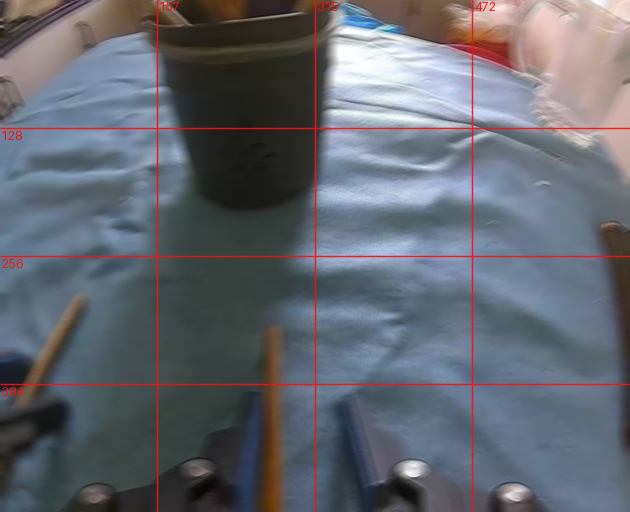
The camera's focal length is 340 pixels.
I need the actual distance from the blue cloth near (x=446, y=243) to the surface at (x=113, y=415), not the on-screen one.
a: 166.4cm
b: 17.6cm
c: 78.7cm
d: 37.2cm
b
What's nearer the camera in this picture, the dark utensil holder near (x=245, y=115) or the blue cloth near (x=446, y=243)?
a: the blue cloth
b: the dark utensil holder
b
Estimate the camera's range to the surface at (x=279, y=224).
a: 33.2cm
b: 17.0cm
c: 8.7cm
b
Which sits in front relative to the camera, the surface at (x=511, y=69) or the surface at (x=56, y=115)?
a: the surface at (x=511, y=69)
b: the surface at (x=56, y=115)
b
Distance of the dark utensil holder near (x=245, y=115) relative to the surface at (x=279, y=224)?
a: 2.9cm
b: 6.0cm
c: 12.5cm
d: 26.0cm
b
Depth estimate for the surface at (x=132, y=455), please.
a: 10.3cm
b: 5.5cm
a
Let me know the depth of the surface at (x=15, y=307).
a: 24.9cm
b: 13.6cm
b
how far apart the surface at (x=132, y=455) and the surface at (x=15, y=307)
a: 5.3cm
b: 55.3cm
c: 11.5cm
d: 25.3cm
c
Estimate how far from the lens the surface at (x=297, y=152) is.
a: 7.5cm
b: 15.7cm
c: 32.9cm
b
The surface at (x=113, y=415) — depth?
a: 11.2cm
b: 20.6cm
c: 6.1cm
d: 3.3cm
a
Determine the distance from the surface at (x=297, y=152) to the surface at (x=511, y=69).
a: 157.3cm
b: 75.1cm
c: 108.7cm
b
